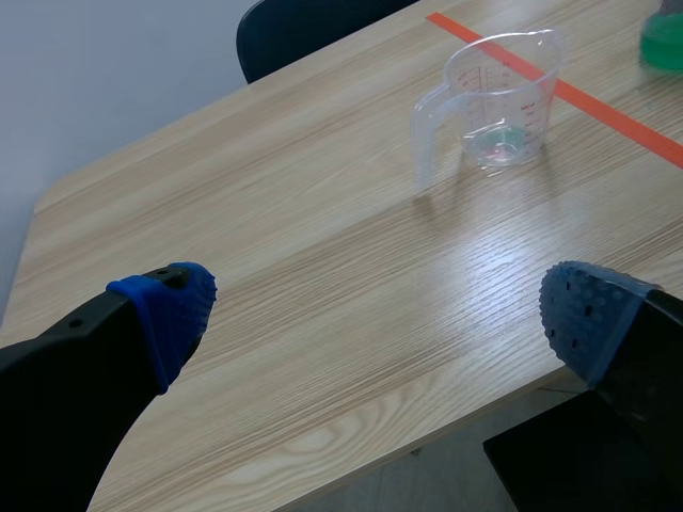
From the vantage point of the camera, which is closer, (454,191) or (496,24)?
(454,191)

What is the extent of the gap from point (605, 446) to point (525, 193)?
275mm

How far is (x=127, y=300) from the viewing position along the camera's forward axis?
8.1cm

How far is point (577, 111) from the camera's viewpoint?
401 millimetres

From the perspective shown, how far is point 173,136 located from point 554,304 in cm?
64.1

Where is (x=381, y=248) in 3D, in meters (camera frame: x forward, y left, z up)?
(0.373, -0.033, 0.015)

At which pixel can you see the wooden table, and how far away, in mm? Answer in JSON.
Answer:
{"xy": [267, 213], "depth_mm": 448}

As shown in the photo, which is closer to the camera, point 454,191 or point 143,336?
point 143,336

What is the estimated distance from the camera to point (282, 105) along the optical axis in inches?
22.96

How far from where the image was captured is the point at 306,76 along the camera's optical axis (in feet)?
2.02

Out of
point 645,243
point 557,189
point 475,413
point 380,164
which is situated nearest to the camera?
point 475,413

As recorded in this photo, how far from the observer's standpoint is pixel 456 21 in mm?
580

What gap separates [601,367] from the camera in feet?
0.29

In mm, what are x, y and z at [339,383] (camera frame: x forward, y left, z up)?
(307, 3, -87)

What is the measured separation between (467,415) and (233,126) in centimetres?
49.3

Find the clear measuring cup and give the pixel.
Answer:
(495, 101)

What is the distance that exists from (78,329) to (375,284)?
28.8 cm

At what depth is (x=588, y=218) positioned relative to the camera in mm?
327

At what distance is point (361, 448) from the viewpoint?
0.903ft
